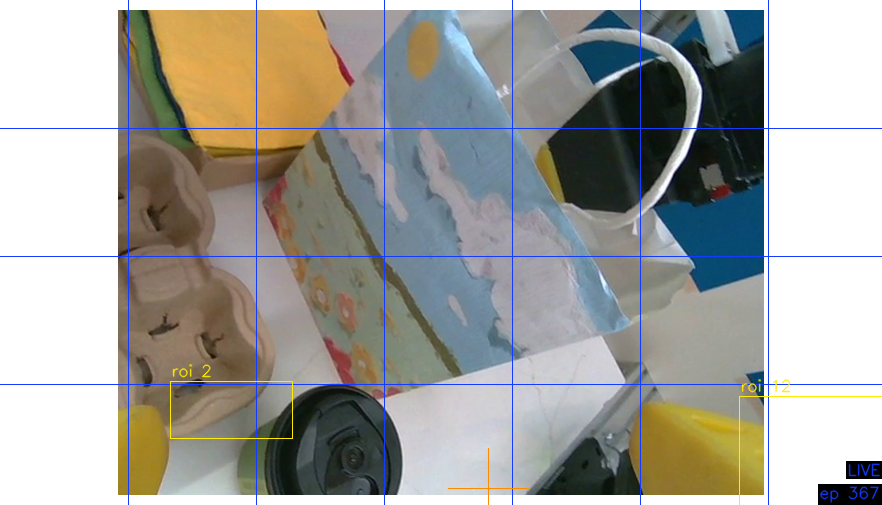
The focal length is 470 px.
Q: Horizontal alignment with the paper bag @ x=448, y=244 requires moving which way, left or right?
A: right
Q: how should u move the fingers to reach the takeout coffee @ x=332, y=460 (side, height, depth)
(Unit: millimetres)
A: left by 34, down by 145, forward by 116
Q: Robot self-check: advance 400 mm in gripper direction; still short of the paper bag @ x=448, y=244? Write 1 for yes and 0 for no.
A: 0
